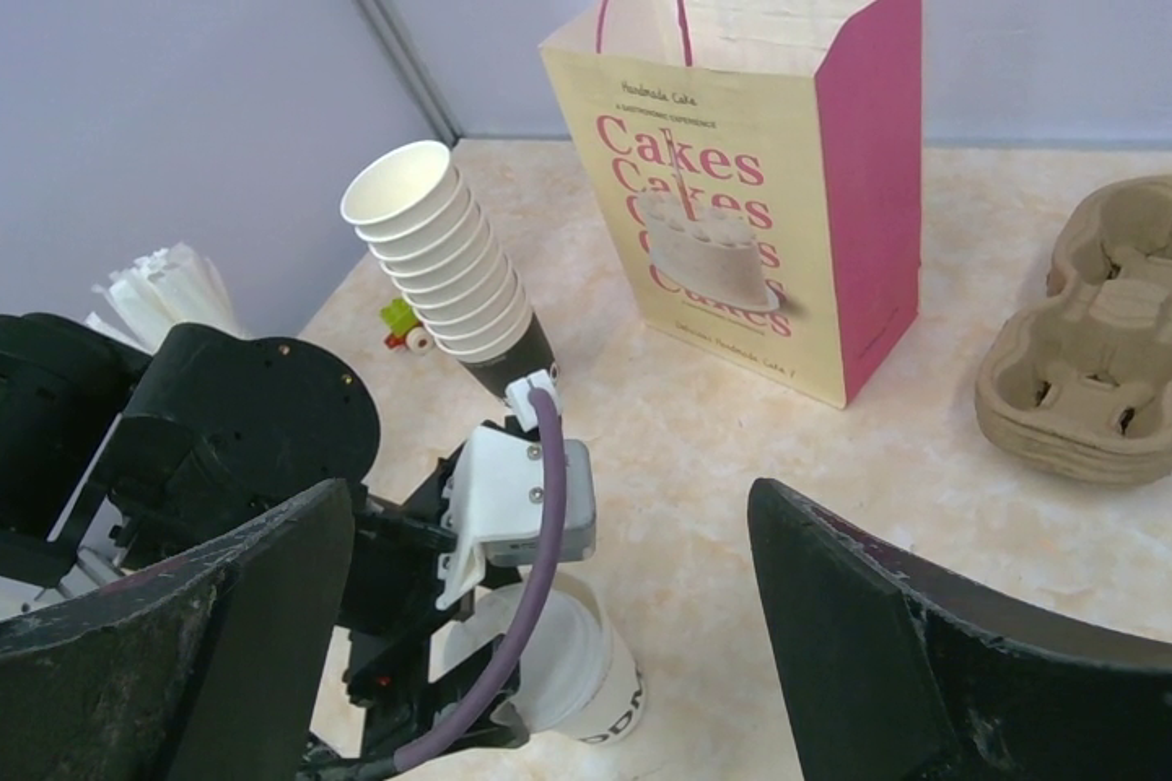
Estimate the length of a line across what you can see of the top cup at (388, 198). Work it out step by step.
Real size ≈ 8.4 cm
Edges: (350, 222), (450, 161)
Size in pixels = √((450 − 350)² + (222 − 161)²) = 117 px
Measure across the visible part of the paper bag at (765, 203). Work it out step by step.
Real size ≈ 22.9 cm
Edges: (599, 203), (920, 203)
Size in pixels = 920 − 599 = 321 px
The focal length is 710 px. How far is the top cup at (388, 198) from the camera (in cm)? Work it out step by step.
Distance = focal length × real size ÷ size in pixels = 710 × 8.4 ÷ 117 = 51.0 cm
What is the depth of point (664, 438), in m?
0.582
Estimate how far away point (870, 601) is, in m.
0.091
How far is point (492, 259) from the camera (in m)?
0.535
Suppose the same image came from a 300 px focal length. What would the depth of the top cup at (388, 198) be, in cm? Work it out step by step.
Distance = focal length × real size ÷ size in pixels = 300 × 8.4 ÷ 117 = 21.5 cm
